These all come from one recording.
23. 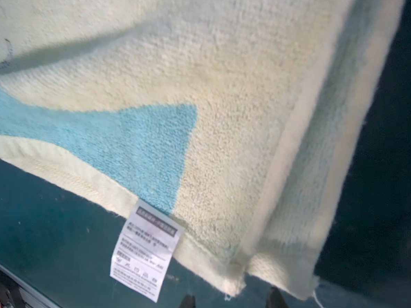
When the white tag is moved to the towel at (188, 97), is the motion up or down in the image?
up
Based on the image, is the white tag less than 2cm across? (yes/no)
no
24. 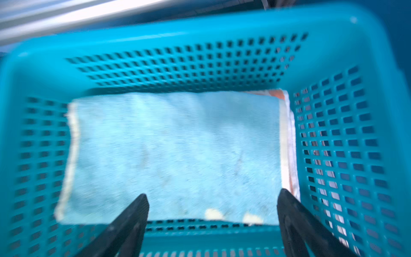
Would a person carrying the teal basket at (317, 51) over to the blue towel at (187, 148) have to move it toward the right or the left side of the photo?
left
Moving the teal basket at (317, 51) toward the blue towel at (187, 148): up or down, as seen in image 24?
down
